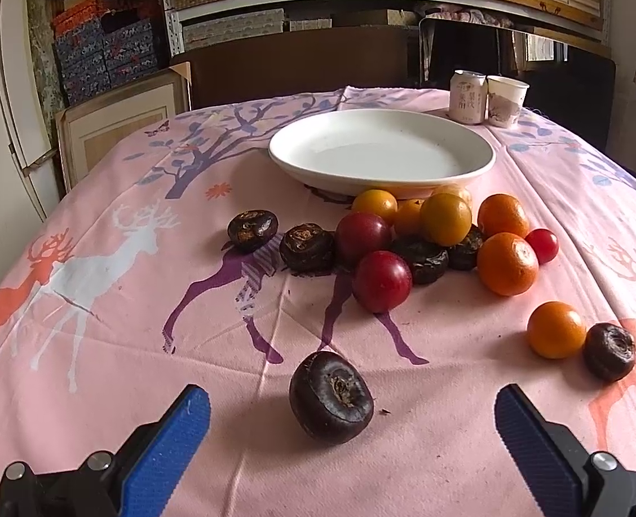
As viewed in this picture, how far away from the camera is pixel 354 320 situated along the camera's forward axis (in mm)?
217

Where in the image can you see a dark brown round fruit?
(331, 397)

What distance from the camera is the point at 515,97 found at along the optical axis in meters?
0.461

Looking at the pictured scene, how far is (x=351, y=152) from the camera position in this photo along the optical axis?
1.360 feet

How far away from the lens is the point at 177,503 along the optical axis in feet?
0.423

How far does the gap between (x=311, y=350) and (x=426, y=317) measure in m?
0.076

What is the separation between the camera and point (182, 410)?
0.297 ft

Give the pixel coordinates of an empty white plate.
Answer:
(300, 163)

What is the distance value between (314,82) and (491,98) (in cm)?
86.1

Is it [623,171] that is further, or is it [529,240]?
[623,171]

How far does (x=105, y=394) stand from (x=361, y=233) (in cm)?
20.7

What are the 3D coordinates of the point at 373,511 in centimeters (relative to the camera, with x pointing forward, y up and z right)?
(12.1, -11.0, 2.2)

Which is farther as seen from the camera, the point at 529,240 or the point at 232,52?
the point at 232,52

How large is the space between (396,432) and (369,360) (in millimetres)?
49

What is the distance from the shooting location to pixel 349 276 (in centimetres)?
25.1

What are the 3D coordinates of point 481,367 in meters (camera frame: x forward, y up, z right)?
(0.174, -0.061, 0.092)

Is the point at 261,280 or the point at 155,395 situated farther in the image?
the point at 261,280

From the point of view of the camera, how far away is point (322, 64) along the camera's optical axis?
115.8 cm

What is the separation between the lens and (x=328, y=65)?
115.9 centimetres
